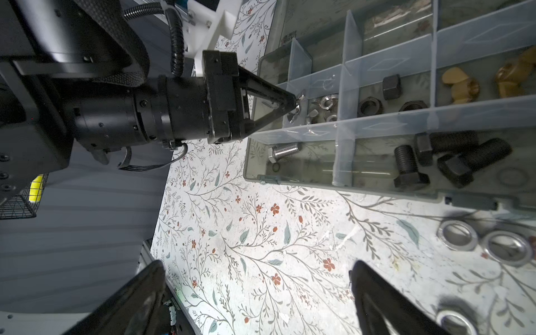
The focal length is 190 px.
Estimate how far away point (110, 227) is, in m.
0.605
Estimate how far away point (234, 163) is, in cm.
39.6
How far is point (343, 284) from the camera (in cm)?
22.0
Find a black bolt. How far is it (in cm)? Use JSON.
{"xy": [410, 180], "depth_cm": 17.3}
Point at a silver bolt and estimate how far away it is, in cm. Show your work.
Position in the image: (278, 152)
Edges: (268, 156), (301, 146)
Span in pixels = √((301 − 268)² + (156 − 146)²) = 34 px
True span ≈ 5.3 cm
Distance from the camera = focal length × true span / span in pixels = 190 × 5.3 / 34 = 29.6 cm
